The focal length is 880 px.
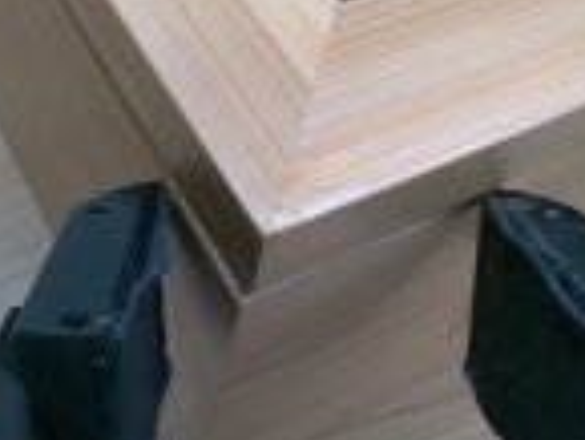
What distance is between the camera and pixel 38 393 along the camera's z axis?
71 mm

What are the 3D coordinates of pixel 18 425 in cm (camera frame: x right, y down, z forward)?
(-2.0, 1.5, 6.3)

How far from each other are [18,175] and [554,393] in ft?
0.44

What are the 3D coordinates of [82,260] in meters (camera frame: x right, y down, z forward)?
(-0.020, 0.004, 0.081)

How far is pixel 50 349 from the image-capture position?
0.229ft

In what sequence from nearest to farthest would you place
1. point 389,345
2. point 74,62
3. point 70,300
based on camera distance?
point 70,300, point 74,62, point 389,345

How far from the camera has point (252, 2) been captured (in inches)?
3.53

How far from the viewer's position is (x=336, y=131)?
0.08 meters

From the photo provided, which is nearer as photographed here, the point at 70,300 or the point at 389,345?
the point at 70,300

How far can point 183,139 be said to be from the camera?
0.08 meters

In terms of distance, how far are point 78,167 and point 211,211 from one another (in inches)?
2.08

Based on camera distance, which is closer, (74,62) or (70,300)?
(70,300)

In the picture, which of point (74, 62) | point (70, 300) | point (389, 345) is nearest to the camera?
point (70, 300)

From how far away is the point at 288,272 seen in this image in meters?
0.08

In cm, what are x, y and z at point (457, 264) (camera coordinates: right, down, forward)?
(2.0, 0.6, 10.9)

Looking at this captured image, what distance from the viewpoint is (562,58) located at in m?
0.09

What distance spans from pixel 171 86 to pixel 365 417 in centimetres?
9.9

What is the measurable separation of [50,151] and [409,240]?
0.255 ft

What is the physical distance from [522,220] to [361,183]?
0.02 metres

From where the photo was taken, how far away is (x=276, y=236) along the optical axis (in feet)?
0.25

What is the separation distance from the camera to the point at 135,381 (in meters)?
0.08
